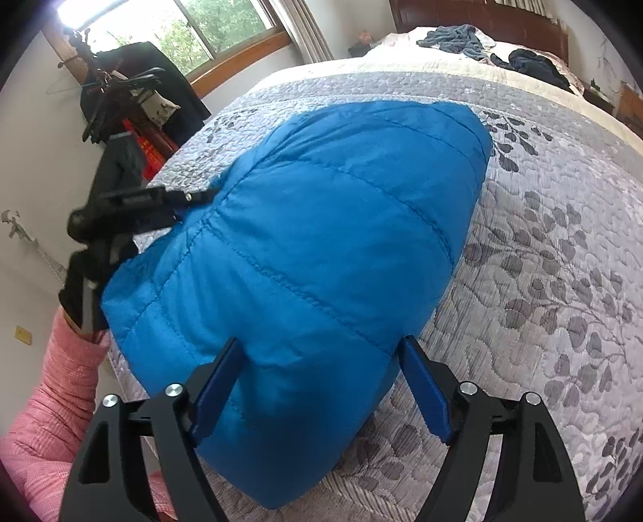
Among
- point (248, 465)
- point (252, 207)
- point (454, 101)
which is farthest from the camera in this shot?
point (454, 101)

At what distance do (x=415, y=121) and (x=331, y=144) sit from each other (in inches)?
2.86

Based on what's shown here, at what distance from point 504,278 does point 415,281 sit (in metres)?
0.119

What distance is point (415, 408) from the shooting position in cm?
15.8

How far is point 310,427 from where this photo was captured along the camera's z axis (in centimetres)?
10.8

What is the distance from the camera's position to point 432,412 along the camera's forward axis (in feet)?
0.248

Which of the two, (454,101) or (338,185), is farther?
(454,101)

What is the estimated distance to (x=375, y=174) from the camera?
0.452 ft

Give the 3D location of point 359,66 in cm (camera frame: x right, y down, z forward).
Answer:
(10.3, -55.6, 48.1)

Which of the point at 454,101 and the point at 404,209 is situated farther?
the point at 454,101

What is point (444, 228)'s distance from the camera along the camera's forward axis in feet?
0.435

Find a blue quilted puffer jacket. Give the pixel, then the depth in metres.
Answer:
[321,224], 0.133 metres

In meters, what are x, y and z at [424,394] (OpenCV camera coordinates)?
(0.042, 0.049, 0.086)

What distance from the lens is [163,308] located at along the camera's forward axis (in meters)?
0.143

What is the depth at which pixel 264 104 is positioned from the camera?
1.668ft

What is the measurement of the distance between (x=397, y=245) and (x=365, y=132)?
0.091 meters

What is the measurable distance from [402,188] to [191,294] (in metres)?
0.143

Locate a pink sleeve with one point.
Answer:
(60,401)

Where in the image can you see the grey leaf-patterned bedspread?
[542,281]

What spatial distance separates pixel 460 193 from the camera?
14.0 cm
